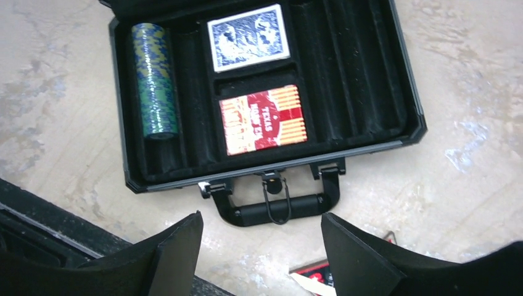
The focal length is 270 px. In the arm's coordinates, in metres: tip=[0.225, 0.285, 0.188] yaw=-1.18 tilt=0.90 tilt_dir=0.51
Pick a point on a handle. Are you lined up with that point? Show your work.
Handle: at (278, 211)
Spot straight below the gripper: (284, 204)
Error right in the image ≈ -0.007 m
Error up in the image ≈ -0.008 m
Image right, in the arm's axes = (cos(yaw), sin(yaw)) = (cos(-1.18), sin(-1.18)) = (0.381, -0.925)
Image up, in the arm's axes = (-sin(yaw), cos(yaw)) = (0.925, 0.381)
Move = error right * image right + error up * image up = -0.007 * (0.381, -0.925) + (-0.008) * (0.925, 0.381) = (-0.010, 0.003) m
New position = tip + move = (0.225, 0.285) + (-0.010, 0.003) = (0.215, 0.288) m
Length of the move = sqrt((-0.010)^2 + 0.003^2) = 0.010 m
Lined up (within 0.02 m)? 0.010 < 0.02, so yes
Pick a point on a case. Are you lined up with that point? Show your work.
Case: at (347, 66)
Spot straight below the gripper: (284, 204)
Error right in the image ≈ 0.077 m
Error up in the image ≈ 0.158 m
Image right, in the arm's axes = (cos(yaw), sin(yaw)) = (cos(-1.18), sin(-1.18)) = (0.381, -0.925)
Image up, in the arm's axes = (-sin(yaw), cos(yaw)) = (0.925, 0.381)
Move = error right * image right + error up * image up = 0.077 * (0.381, -0.925) + 0.158 * (0.925, 0.381) = (0.175, -0.011) m
New position = tip + move = (0.225, 0.285) + (0.175, -0.011) = (0.400, 0.274) m
Length of the move = sqrt(0.175^2 + (-0.011)^2) = 0.175 m
Lined up (within 0.02 m)? 0.175 >= 0.02, so no
